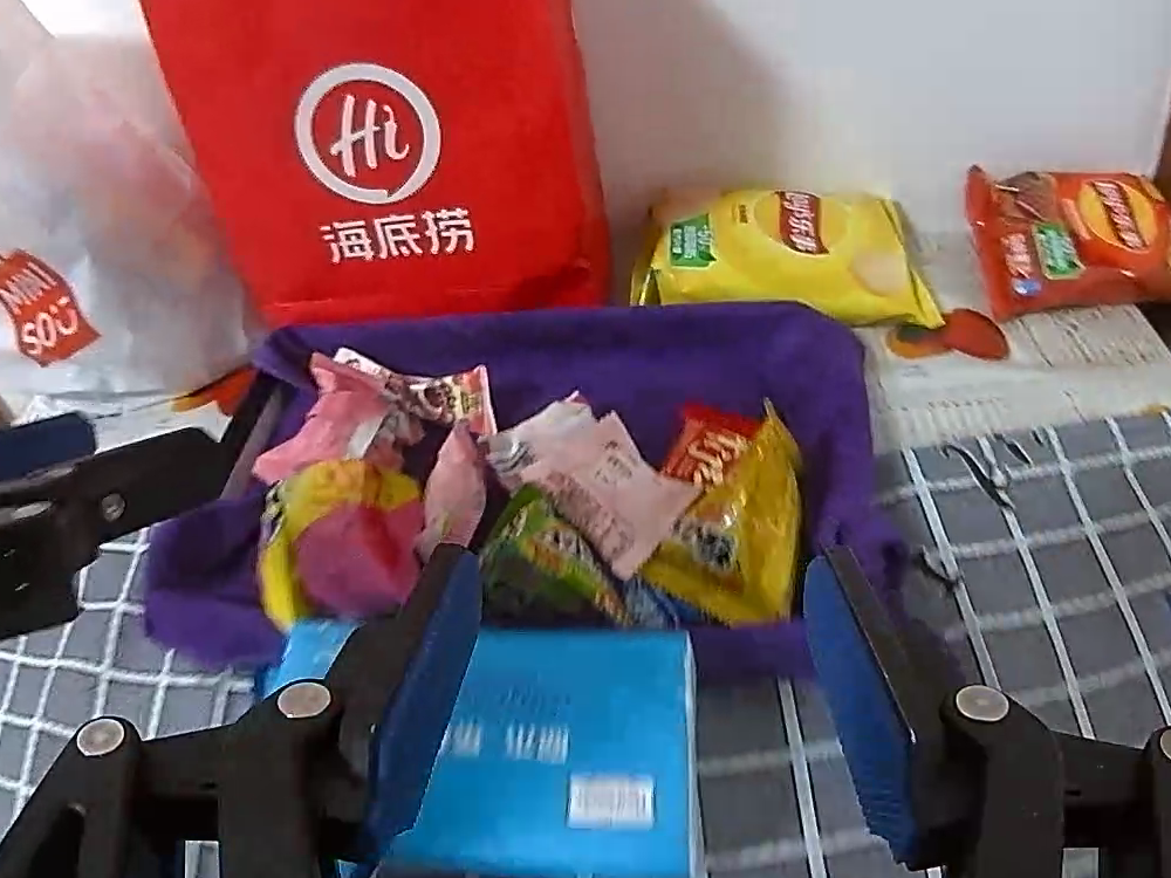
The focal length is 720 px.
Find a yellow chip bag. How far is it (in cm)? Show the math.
Pixel: (794, 255)
Edge pixels: (645, 247), (915, 263)
Size in pixels = √((915 − 645)² + (263 − 247)²) = 270 px
Actual size ≈ 17.2 cm
Distance from the camera = focal length × actual size ÷ size in pixels = 720 × 17.2 ÷ 270 = 45.9 cm
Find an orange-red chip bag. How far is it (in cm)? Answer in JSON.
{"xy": [1081, 238], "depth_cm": 43.1}
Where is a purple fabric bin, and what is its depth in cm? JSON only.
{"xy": [817, 378], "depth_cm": 36.9}
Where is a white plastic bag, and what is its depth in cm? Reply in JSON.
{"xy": [45, 167], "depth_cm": 29.8}
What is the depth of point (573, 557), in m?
0.270
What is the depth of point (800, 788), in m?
0.238
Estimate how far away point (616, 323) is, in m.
0.408
